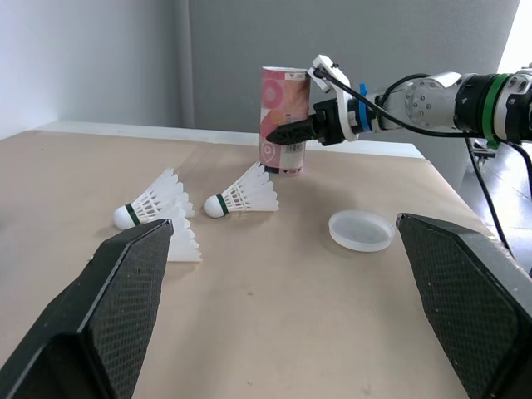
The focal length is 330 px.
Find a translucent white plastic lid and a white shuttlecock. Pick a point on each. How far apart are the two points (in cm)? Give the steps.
Translucent white plastic lid: at (359, 230), depth ~ 36.1 cm
White shuttlecock: at (252, 193), depth ~ 38.8 cm
Difference across the image ~ 12.7 cm
Depth difference = 38.8 - 36.1 = 2.7 cm
Total distance = sqrt(difference across the image**2 + depth difference**2) = sqrt(12.7**2 + 2.7**2) = 13.0 cm
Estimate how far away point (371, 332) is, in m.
0.239
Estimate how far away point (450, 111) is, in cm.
35.7
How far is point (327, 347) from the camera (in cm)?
22.7
